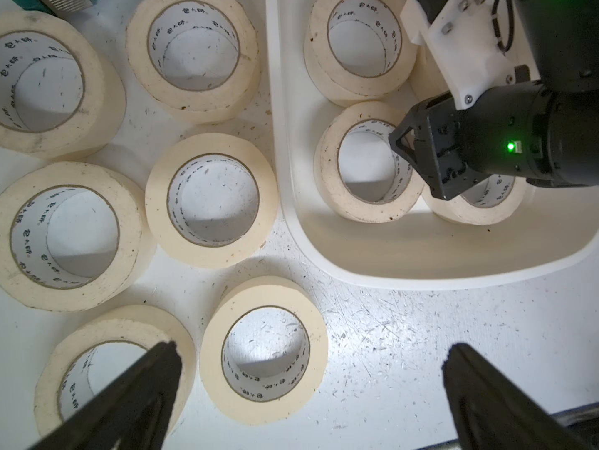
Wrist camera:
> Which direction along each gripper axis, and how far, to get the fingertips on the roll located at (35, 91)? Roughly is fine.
left: 26 cm / up: 5 cm / forward: 22 cm
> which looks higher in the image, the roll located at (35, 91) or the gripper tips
the roll located at (35, 91)
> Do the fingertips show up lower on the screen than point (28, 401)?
no
